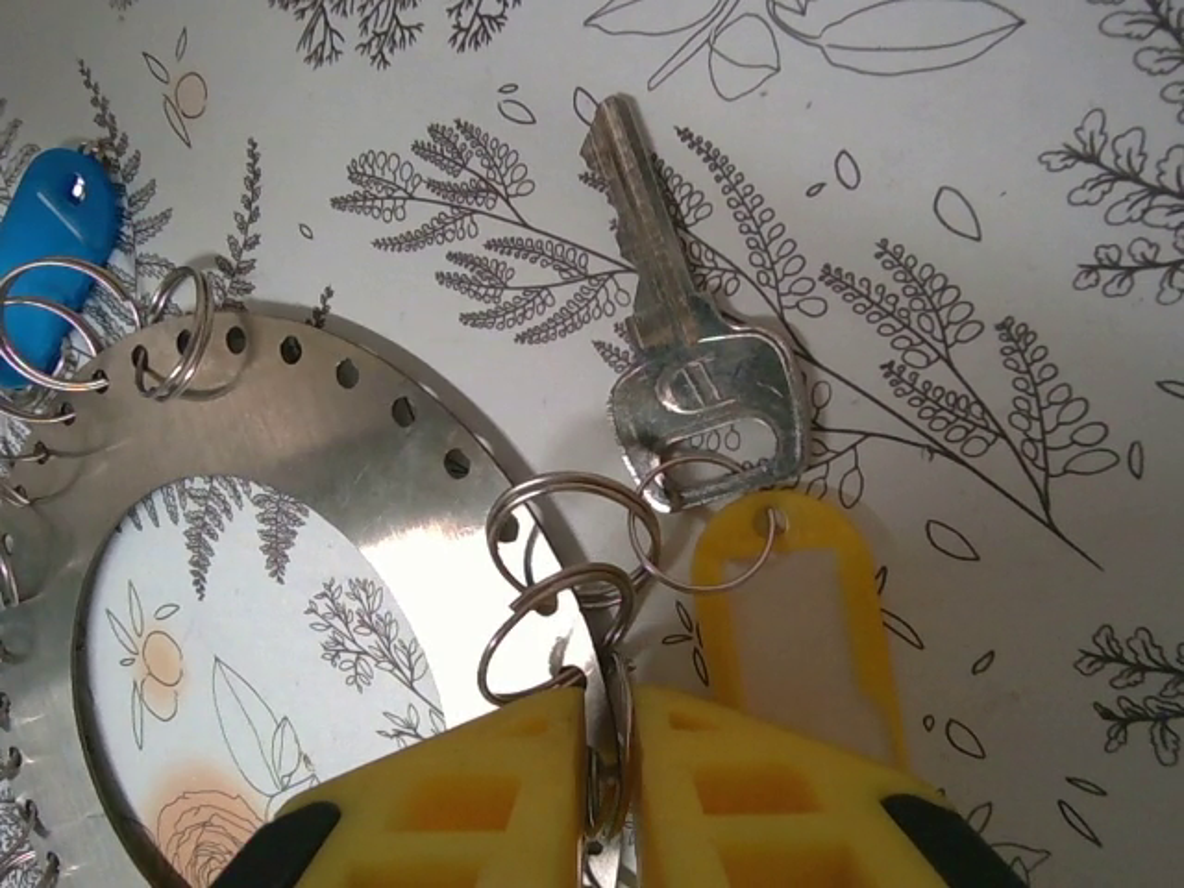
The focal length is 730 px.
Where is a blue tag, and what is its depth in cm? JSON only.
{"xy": [63, 211], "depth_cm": 12.7}
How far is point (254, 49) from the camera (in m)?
0.114
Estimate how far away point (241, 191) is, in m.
0.117
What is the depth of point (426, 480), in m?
0.108
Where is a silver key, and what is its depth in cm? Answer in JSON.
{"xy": [709, 374], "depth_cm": 9.0}
